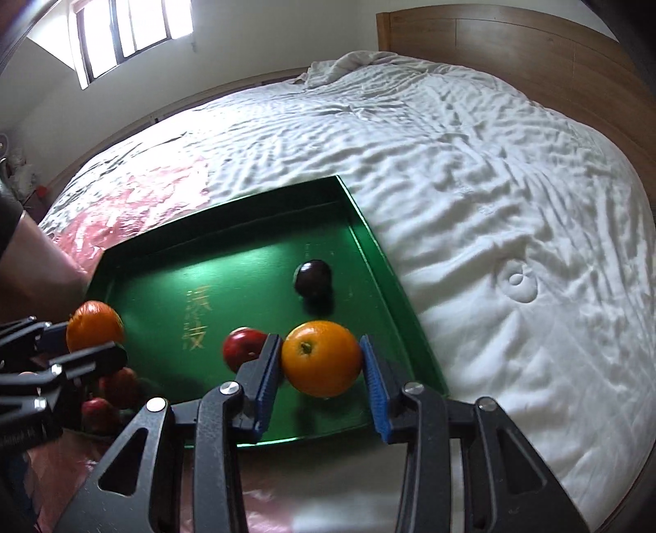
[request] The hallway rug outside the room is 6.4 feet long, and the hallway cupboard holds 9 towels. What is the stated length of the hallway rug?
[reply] 6.4 feet
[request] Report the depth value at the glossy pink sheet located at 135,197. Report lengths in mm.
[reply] 328 mm
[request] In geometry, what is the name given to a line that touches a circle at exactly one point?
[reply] A line that touches a circle at exactly one point is called a tangent.
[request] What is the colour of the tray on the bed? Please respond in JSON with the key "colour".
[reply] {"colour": "green"}
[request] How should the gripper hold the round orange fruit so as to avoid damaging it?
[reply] Gently, with light, even pressure.
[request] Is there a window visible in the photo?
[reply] Yes, there is.
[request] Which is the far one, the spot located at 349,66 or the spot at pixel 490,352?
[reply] the spot located at 349,66
